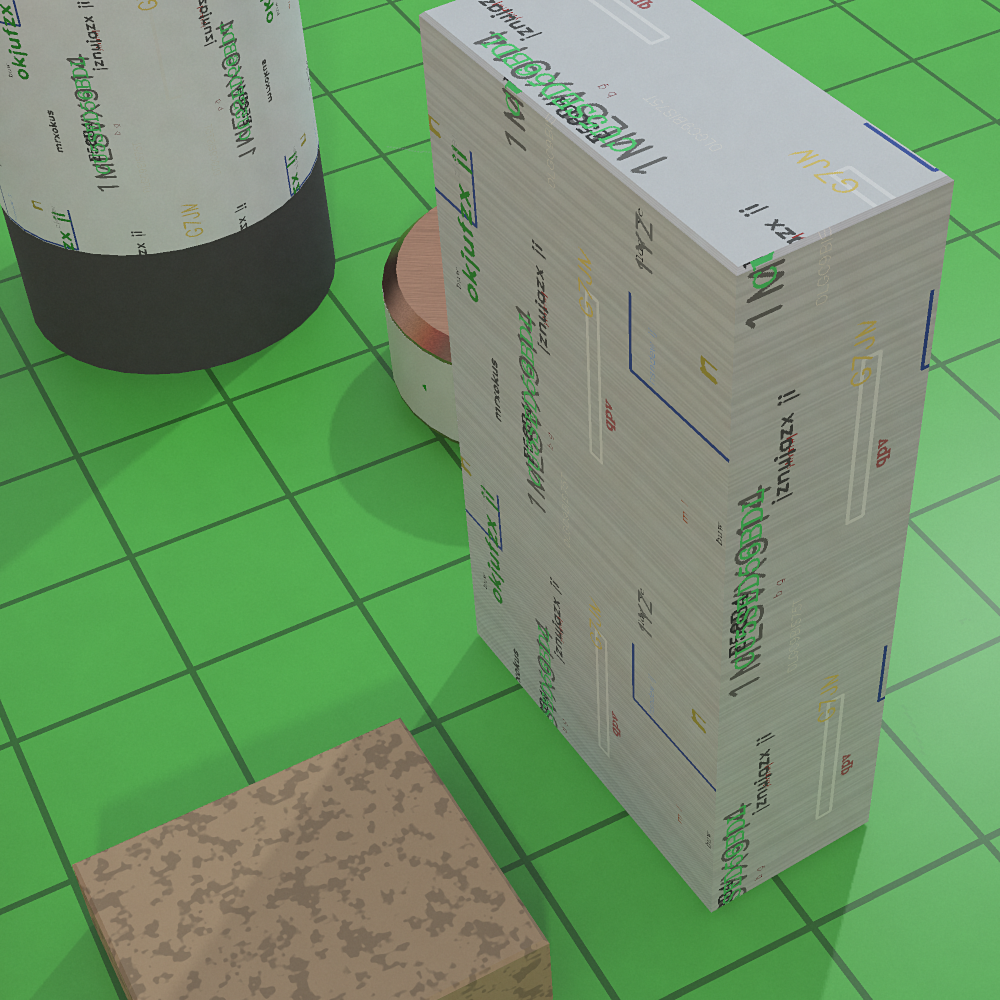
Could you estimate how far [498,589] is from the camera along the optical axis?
0.408 metres

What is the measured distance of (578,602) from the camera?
0.369 meters

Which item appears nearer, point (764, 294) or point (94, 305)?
point (764, 294)

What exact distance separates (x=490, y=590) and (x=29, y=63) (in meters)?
0.168

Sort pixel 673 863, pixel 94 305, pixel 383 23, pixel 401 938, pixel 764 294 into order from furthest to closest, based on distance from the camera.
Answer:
pixel 383 23
pixel 94 305
pixel 673 863
pixel 401 938
pixel 764 294

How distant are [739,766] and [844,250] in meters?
0.112

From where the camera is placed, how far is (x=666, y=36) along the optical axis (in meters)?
0.312

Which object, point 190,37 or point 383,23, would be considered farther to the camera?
point 383,23

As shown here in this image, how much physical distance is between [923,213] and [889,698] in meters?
0.161

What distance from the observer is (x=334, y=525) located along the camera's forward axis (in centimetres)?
46.2

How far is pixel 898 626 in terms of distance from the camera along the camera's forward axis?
42.8cm

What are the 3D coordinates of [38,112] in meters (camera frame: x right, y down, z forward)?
(-0.112, -0.094, 0.455)

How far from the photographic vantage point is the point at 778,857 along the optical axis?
0.377 m

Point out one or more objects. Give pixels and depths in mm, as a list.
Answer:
- box [684,407]: 296 mm

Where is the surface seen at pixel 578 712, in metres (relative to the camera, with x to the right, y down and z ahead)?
(0.017, 0.045, 0.395)

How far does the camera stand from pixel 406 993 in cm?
34.2

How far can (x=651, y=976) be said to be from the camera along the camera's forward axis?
366 mm

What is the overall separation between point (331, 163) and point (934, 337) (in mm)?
194
